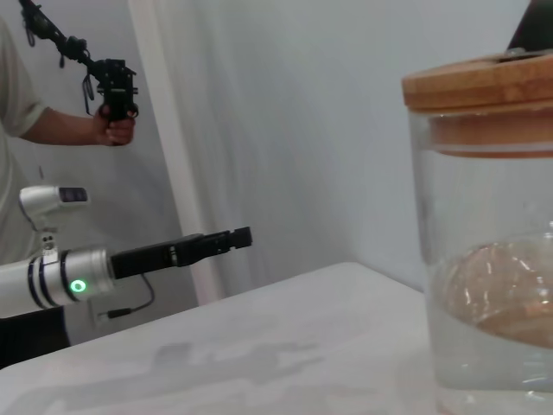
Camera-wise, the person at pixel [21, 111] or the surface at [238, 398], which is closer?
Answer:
The surface at [238, 398]
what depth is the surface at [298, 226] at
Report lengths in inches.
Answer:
44.2 in
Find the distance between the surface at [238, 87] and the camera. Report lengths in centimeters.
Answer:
125.0 cm
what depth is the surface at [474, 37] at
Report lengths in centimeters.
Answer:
58.3 cm
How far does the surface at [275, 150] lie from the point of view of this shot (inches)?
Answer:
45.0 in
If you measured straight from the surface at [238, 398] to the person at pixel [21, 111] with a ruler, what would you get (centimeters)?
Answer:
94.0 cm
